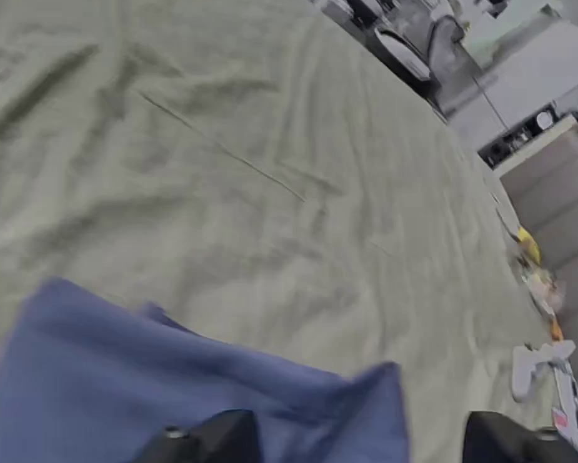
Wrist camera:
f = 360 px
**Question:** Work out how far the spot at [427, 35] is from the camera's viewpoint. Answer in m.
**Answer:** 2.701 m

**Question:** Check whether the distance from the camera to the spot at [98, 356] exceeds 0.064 m.
**Answer:** yes

**Question:** Which one's further back, the spot at [122, 274] or the spot at [79, 335]?
**Answer:** the spot at [122, 274]

**Question:** need distance the spot at [98, 356] to the spot at [224, 205]
Answer in m.
**Answer:** 0.152 m

**Question:** Which one is farther, camera-wise: the spot at [224, 205] or the spot at [71, 189]?
**Answer:** the spot at [224, 205]

**Question:** does the spot at [530, 30] sit further than 6 m away from the lens
**Answer:** no

**Question:** How far apart are the spot at [530, 30] and the spot at [71, 189] in real space, point to point? Answer in m.
**Answer:** 4.457 m

